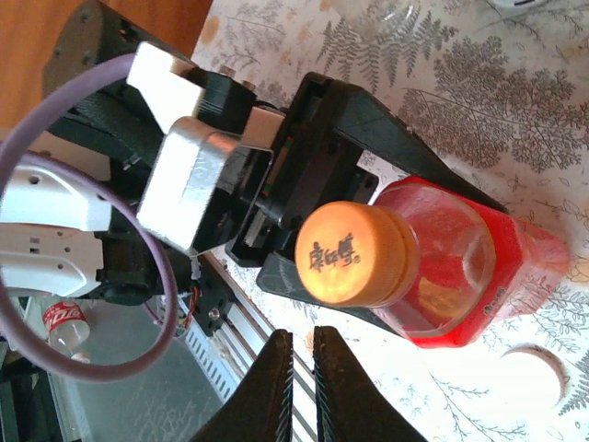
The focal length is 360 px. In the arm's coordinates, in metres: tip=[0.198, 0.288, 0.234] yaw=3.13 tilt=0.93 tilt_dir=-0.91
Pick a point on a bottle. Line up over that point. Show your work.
Bottle: at (456, 276)
Going straight down, the gripper lands at: (388, 330)
Offset right in the image ~ 0.027 m
Offset up in the image ~ 0.018 m
Image right, in the arm's axes = (cos(yaw), sin(yaw)) = (cos(3.13), sin(3.13)) = (-1.000, 0.012)
Image up, in the arm's axes = (-sin(yaw), cos(yaw)) = (-0.012, -1.000)
Move = offset right * image right + offset up * image up = 0.027 * (-1.000, 0.012) + 0.018 * (-0.012, -1.000) = (-0.027, -0.018) m
New position = tip + move = (0.198, 0.288) + (-0.027, -0.018) = (0.171, 0.270) m
Length of the move = sqrt((-0.027)**2 + (-0.018)**2) = 0.032 m
Lined up to begin with (within 0.02 m)? 0.032 >= 0.02, so no
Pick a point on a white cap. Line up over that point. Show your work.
White cap: at (537, 373)
Going straight down, the gripper lands at: (388, 330)
Offset right in the image ~ 0.020 m
Offset up in the image ~ -0.040 m
Image right, in the arm's axes = (cos(yaw), sin(yaw)) = (cos(3.13), sin(3.13)) = (-1.000, 0.012)
Image up, in the arm's axes = (-sin(yaw), cos(yaw)) = (-0.012, -1.000)
Move = offset right * image right + offset up * image up = 0.020 * (-1.000, 0.012) + (-0.040) * (-0.012, -1.000) = (-0.020, 0.040) m
New position = tip + move = (0.198, 0.288) + (-0.020, 0.040) = (0.178, 0.328) m
Length of the move = sqrt((-0.020)**2 + 0.040**2) = 0.045 m
Lined up to begin with (within 0.02 m)? 0.045 >= 0.02, so no
